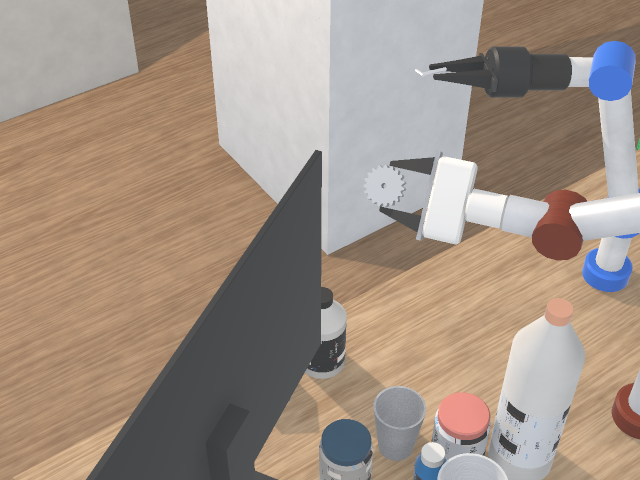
Say how far pixel (281, 445) is from the cup at (398, 413). (in meters) Answer in JSON. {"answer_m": 0.17}
Is the camera more than 0.7 m away from the cup at (398, 413)? Answer in JSON. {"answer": true}
Tell me how far into the scene the gear at (378, 189) sits, measured from the camera. (in meters) Answer in JSON. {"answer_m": 1.25}
What's the distance from my viewpoint to pixel (302, 236)? (in meters) Answer in JSON. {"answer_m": 1.13}
